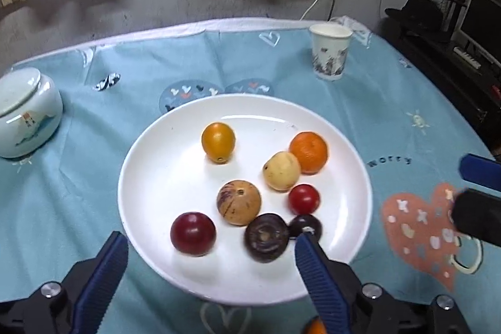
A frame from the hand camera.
- object width the speckled tan fruit near (239, 203): 4.1 cm.
- more distant of the white plate / the dark purple fruit near (266, 237): The white plate.
- which nearer the paper cup or the pale lidded ceramic jar: The pale lidded ceramic jar.
- required jaw opening for the dark purple fruit near (266, 237): 4.0 cm.
- the dark red plum-the blue patterned tablecloth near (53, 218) closer to camera: The dark red plum.
